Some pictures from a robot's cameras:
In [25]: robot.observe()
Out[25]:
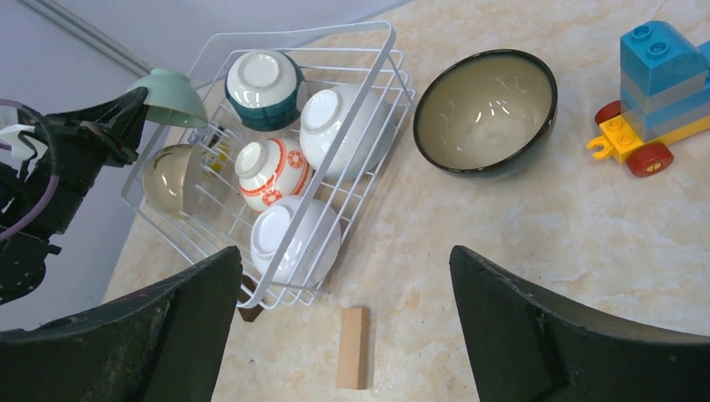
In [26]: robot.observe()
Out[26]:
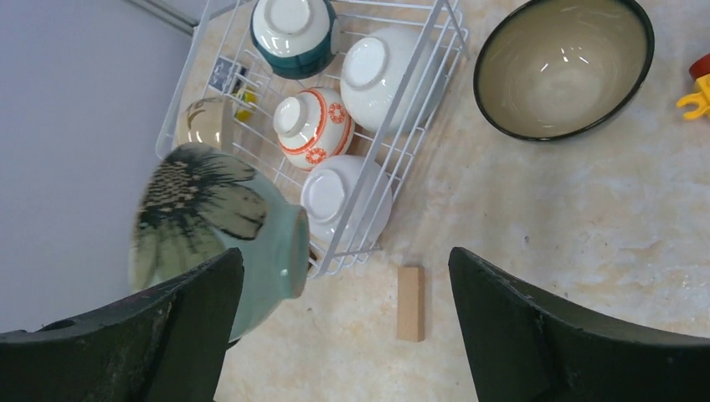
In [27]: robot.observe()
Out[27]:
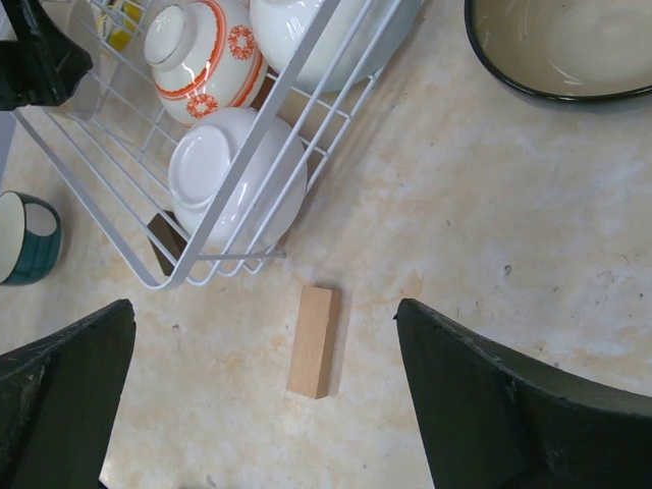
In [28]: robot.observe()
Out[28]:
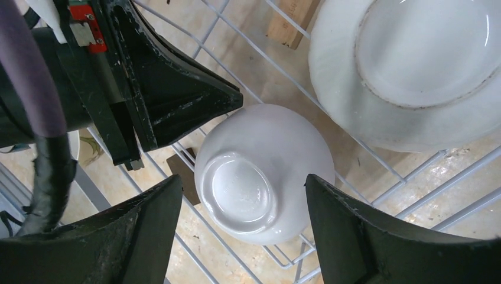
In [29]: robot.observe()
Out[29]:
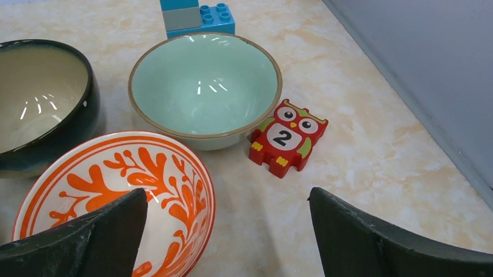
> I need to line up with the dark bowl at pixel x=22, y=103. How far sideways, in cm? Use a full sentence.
The sideways correction needed to align the end effector with the dark bowl at pixel x=22, y=103 is 18.9 cm to the left.
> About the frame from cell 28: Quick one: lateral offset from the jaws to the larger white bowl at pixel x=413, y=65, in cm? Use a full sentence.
Measured left/right from the fingertips, the larger white bowl at pixel x=413, y=65 sits 7.1 cm to the right.
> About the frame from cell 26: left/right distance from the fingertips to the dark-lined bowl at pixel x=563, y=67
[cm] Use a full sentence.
I need to move sideways to line up with the dark-lined bowl at pixel x=563, y=67, and the move is 18.9 cm to the right.
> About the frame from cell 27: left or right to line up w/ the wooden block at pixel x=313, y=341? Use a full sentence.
For alignment with the wooden block at pixel x=313, y=341, the direction of travel is right.
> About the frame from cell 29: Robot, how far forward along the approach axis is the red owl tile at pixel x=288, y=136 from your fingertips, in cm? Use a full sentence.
Moving straight along its axis, the tool tip reaches the level of the red owl tile at pixel x=288, y=136 after 9.0 cm.
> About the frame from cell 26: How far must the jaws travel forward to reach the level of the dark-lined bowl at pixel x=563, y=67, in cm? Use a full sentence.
Along the tool axis, the dark-lined bowl at pixel x=563, y=67 sits beyond the tool tip by 21.7 cm.
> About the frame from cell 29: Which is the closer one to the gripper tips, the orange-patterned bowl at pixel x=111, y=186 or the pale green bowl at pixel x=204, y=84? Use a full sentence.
Of the pale green bowl at pixel x=204, y=84 and the orange-patterned bowl at pixel x=111, y=186, the fingertips are closer to the orange-patterned bowl.
